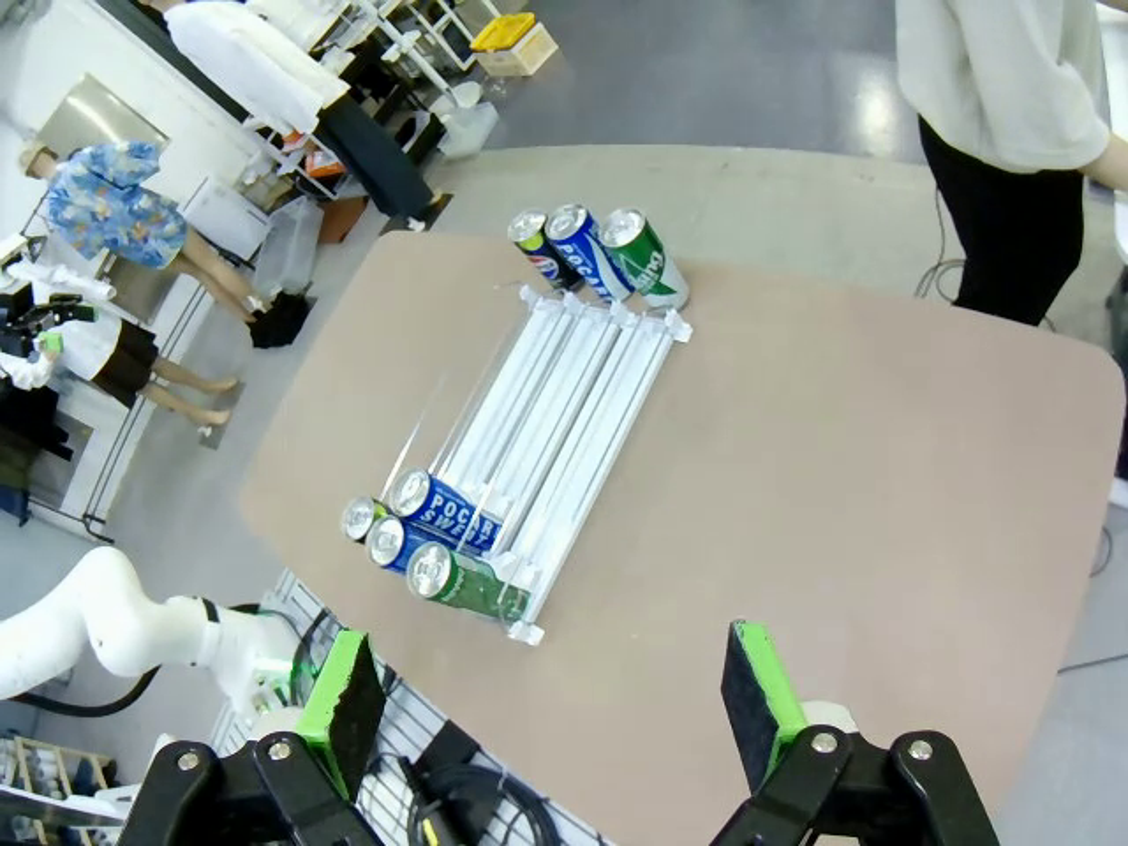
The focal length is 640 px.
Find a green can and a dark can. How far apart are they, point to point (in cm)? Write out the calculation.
Green can: at (628, 237), depth ≈ 61.8 cm
Dark can: at (526, 230), depth ≈ 73.2 cm
Difference in the image plane ≈ 11.8 cm
Depth difference = 73.2 - 61.8 = 11.4 cm
Straight-line distance = √(difference in the image plane² + depth difference²) = √(11.8² + 11.4²) = 16.4 cm
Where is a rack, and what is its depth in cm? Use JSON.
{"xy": [531, 450], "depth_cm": 73.5}
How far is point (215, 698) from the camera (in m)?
2.355
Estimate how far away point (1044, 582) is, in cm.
41.2
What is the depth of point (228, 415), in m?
3.036
